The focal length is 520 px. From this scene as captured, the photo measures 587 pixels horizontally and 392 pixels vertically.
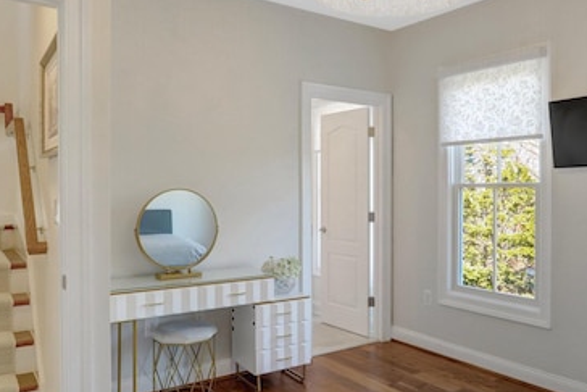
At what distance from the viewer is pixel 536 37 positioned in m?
3.35

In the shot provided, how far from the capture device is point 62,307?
2257mm

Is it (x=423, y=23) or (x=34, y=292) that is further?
(x=423, y=23)

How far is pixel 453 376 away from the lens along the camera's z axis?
359 cm

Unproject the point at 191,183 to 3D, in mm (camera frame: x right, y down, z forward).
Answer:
(-686, -84, 3734)

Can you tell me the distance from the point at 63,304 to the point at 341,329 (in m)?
3.14

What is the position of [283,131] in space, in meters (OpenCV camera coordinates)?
(-0.06, -0.49, 4.07)

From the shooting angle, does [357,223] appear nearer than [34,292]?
No

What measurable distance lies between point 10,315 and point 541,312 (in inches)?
134

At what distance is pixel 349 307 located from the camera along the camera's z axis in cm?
488

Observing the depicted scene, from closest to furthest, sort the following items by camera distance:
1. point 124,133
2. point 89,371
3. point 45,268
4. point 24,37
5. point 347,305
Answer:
1. point 89,371
2. point 45,268
3. point 124,133
4. point 24,37
5. point 347,305

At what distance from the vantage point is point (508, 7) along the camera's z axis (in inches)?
139

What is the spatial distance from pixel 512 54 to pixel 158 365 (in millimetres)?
3200

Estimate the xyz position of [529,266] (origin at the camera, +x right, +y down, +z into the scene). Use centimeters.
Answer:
(167, 50, 348)

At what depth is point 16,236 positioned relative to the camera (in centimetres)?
417

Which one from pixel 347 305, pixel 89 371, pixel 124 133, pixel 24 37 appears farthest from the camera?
pixel 347 305

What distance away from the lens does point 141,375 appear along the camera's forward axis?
3524 mm

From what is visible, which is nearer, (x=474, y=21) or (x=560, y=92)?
(x=560, y=92)

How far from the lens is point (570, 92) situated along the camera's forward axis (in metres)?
3.14

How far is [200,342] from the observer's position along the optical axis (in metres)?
3.42

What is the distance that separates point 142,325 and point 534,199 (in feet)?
9.13

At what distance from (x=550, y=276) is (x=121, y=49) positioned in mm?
3140

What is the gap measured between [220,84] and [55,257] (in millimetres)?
1722
